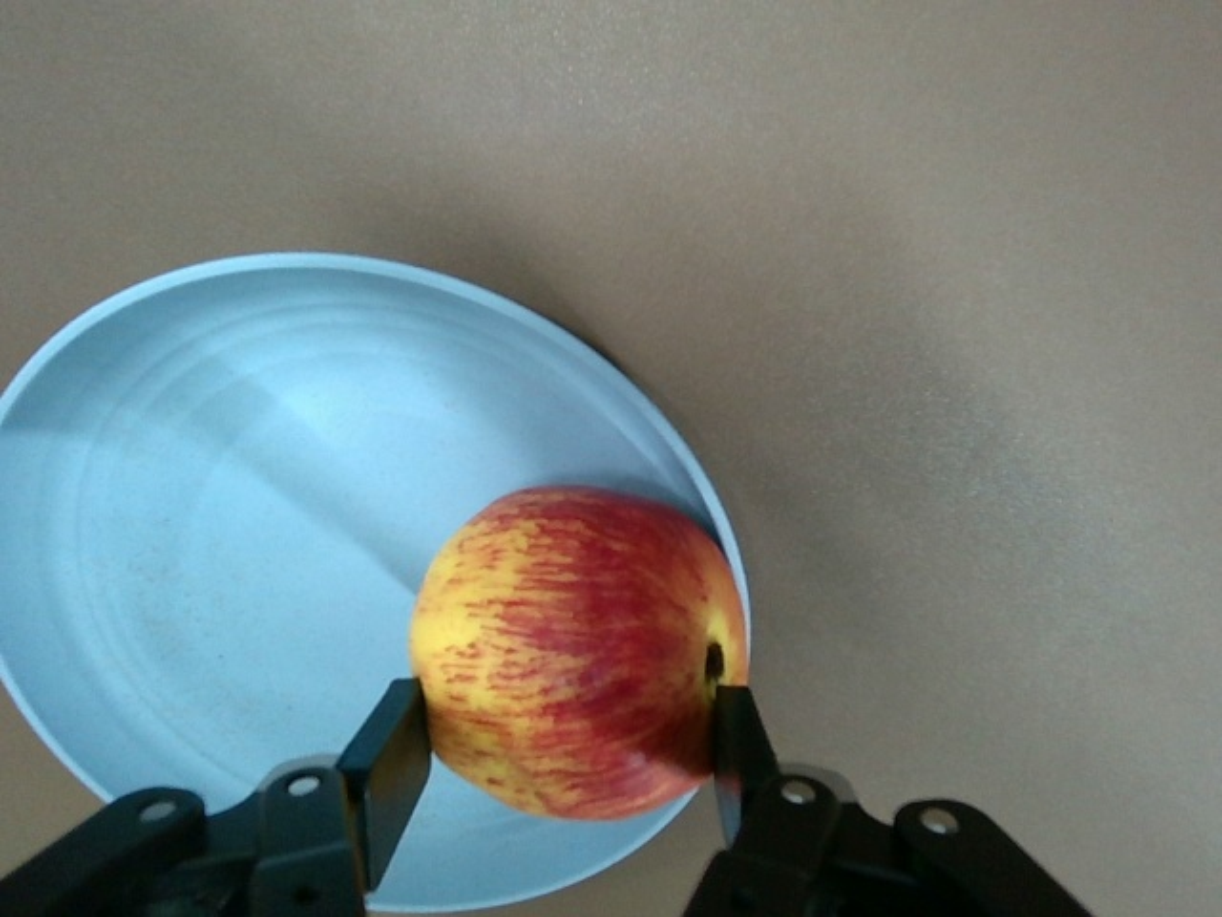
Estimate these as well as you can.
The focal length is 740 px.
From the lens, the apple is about 13 centimetres away.
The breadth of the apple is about 7 centimetres.
